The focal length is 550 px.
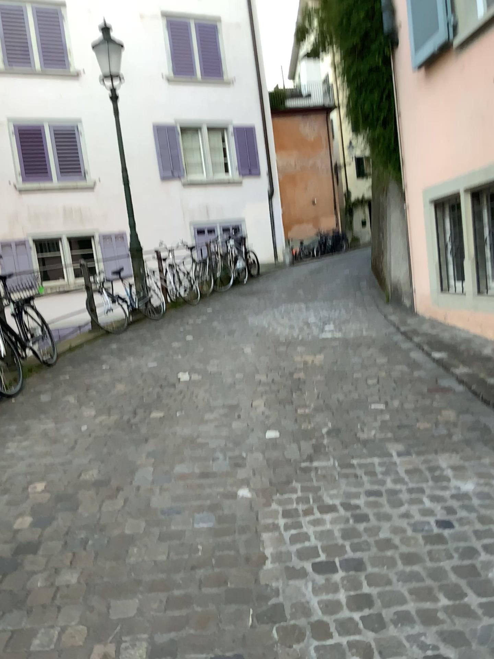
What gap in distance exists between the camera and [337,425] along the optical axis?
11.1 feet

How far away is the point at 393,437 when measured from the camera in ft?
10.2

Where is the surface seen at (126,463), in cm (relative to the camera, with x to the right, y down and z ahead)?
(-67, 78, 305)

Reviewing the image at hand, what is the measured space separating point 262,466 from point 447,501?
95 centimetres

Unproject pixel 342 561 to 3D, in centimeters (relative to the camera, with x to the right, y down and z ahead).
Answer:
(36, 90, 206)

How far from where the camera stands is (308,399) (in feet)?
12.8

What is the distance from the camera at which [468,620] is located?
173 cm

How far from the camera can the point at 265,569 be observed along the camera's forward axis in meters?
2.06

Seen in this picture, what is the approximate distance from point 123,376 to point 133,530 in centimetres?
261

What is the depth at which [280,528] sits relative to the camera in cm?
231

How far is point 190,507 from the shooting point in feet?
8.30

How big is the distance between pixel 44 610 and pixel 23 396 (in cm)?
277

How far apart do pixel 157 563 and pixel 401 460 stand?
1.35 metres

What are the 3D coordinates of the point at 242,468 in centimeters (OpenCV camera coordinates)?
(-2, 77, 289)

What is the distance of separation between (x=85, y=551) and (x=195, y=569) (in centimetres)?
49

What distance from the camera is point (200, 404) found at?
3986 millimetres

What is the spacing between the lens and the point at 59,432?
358 cm

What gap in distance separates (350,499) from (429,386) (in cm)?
168
